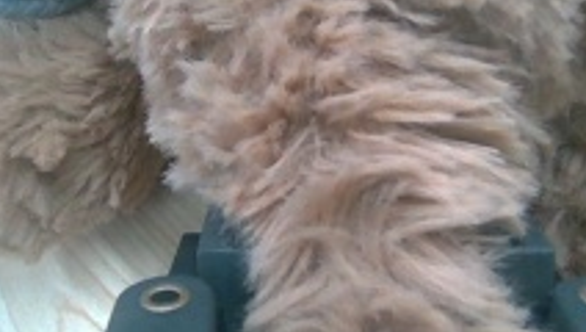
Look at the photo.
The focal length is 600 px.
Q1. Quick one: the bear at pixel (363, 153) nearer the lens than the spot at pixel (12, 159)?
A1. Yep.

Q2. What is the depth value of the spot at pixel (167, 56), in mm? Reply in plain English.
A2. It's about 79 millimetres away.

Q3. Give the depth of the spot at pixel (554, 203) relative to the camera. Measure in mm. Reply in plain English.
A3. It's roughly 90 millimetres from the lens.

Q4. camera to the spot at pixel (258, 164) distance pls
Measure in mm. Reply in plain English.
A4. Looks like 74 millimetres.

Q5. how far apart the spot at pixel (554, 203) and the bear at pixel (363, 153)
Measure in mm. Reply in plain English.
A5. My estimate is 37 millimetres.

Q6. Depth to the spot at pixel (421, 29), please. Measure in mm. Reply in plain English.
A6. It's roughly 73 millimetres from the lens.

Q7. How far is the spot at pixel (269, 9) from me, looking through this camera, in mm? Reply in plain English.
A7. Its depth is about 75 millimetres.

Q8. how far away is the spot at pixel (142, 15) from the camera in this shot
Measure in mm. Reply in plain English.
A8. The depth is 79 millimetres.

